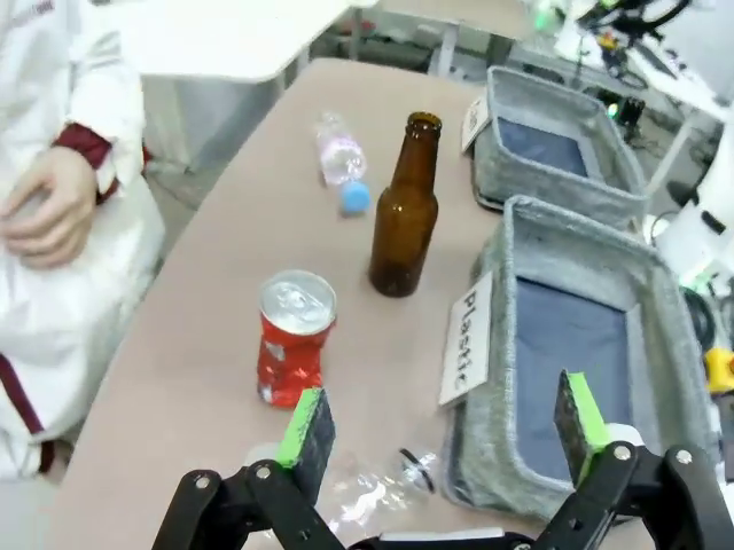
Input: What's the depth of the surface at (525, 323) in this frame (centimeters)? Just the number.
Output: 40.4
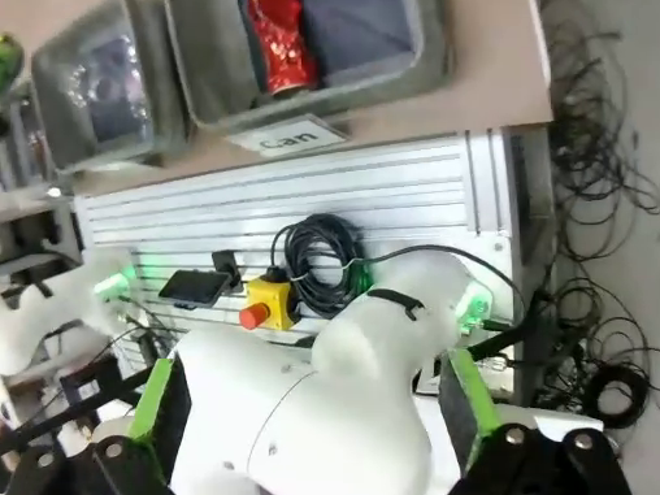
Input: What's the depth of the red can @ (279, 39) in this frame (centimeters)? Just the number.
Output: 46.1
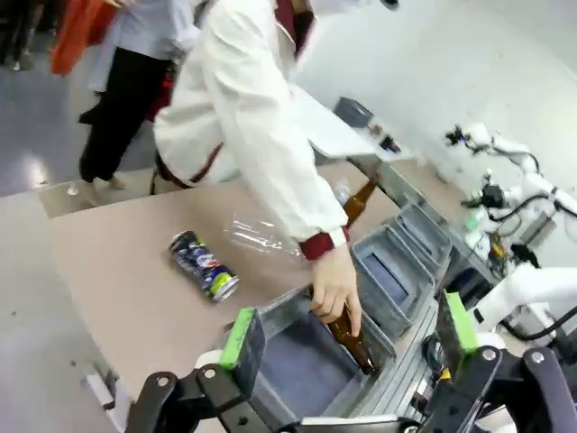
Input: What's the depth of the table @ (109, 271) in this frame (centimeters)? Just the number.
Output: 47.4
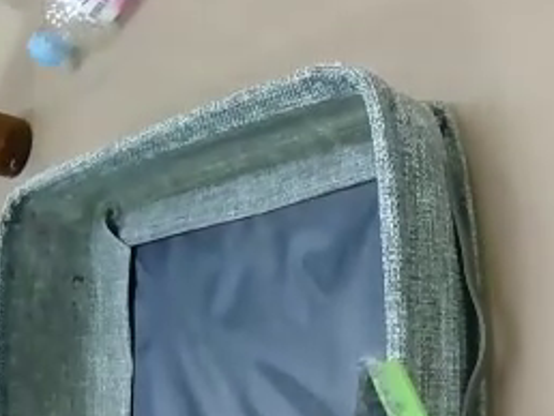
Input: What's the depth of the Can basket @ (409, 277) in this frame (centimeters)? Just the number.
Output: 29.9
